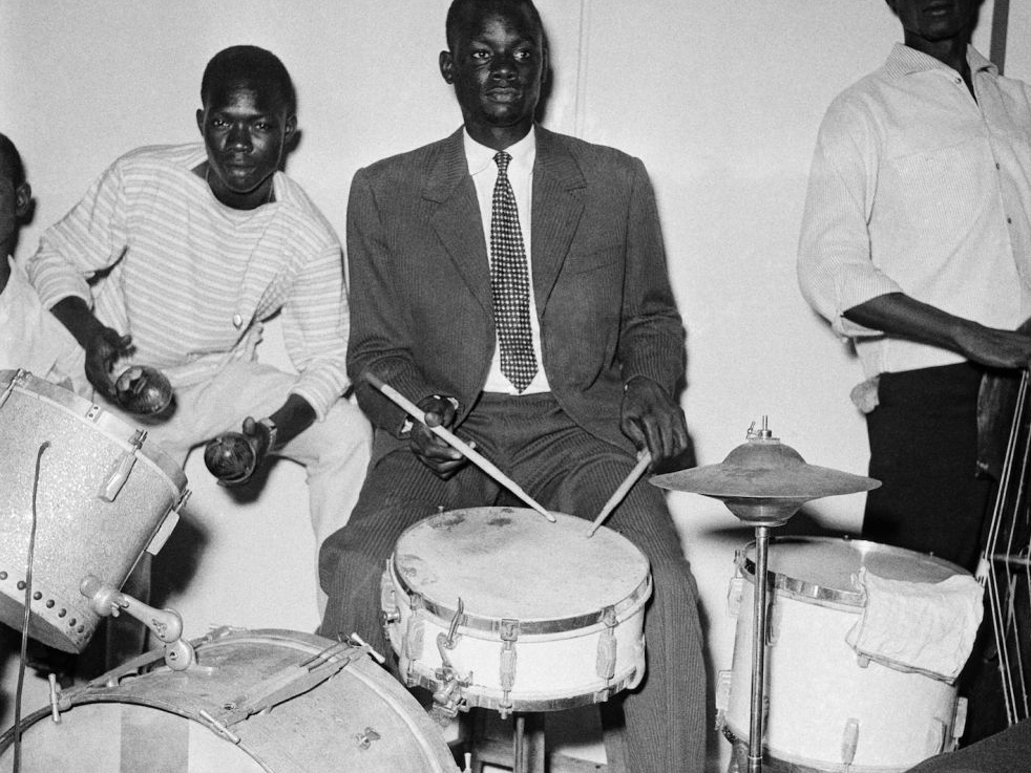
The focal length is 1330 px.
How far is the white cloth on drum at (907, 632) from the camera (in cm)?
267.0
